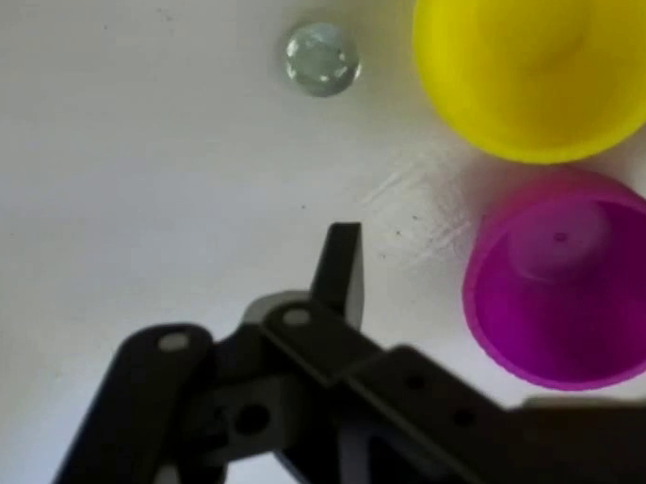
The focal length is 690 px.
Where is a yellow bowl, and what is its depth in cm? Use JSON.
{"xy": [553, 7], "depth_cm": 18.0}
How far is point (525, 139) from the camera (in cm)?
17.6
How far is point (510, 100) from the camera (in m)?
0.183
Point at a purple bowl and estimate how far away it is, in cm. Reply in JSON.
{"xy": [582, 289], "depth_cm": 21.6}
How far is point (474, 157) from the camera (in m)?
0.202
